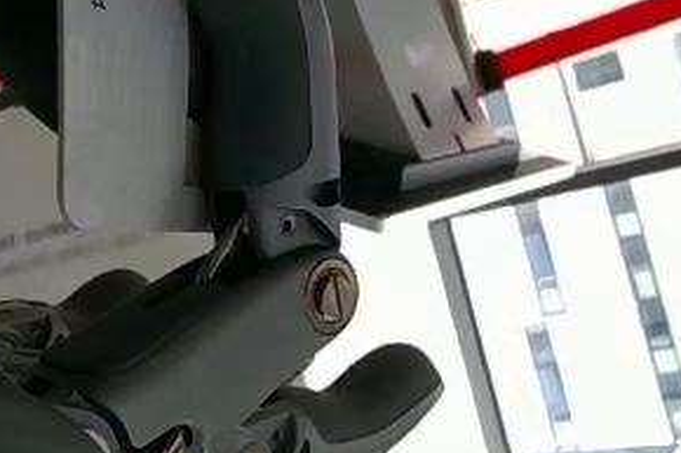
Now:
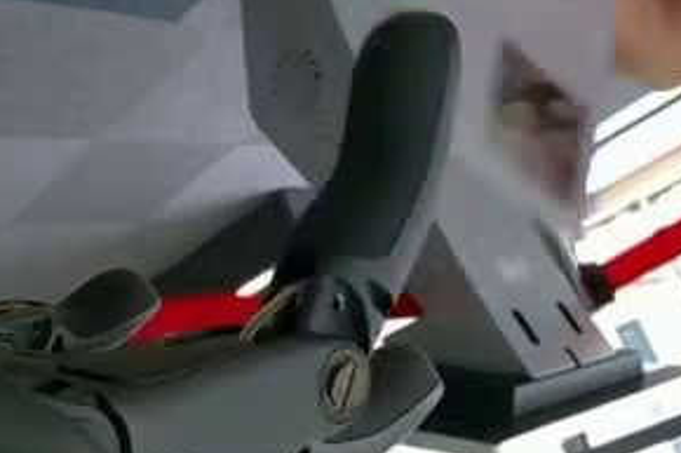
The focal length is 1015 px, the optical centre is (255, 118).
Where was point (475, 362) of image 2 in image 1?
[373, 138]
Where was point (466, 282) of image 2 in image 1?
[374, 61]
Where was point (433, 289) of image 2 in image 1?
[342, 65]
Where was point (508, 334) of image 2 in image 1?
[405, 116]
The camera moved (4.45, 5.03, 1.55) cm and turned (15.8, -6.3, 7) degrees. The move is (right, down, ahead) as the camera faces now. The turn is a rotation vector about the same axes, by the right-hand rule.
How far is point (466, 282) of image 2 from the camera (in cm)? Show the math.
In image 1: (374, 61)
Lens distortion: small
Without the rotation = (374, 61) rotated by (-15.8, 6.3, -7) degrees = (503, 324)
Disparity in y = 324 − 282 = 42 px
Pixels from centre = 324 − 118 = 206 px
Depth = (focal length × move down − pixels from centre × move ahead) / disparity = (1015 × 5.03 − 206 × 1.55) / 42 = (5105.45 − 319.3) / 42 = 4786.15 / 42 = 114.0 cm
